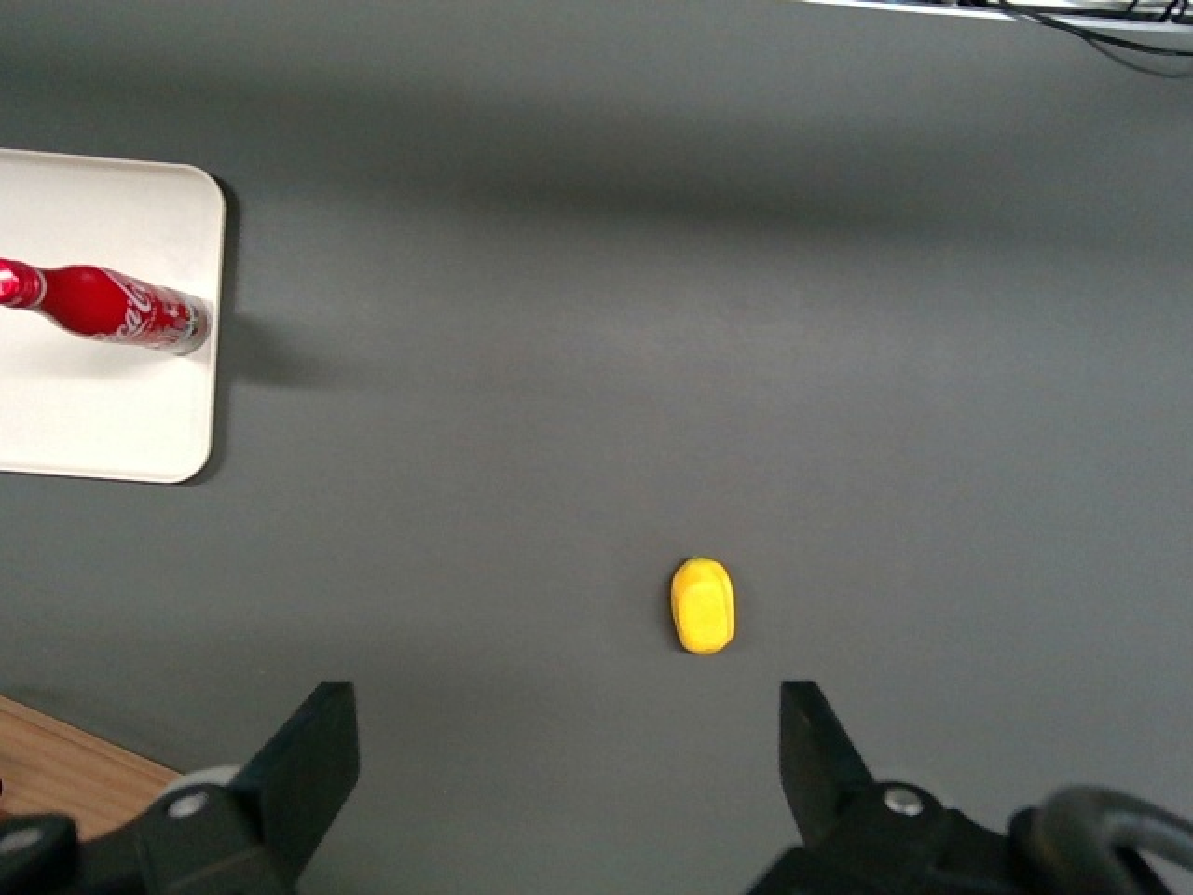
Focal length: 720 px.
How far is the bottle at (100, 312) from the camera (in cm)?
49.3
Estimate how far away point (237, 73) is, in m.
0.602
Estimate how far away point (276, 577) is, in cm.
61.5
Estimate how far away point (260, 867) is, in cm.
7.7
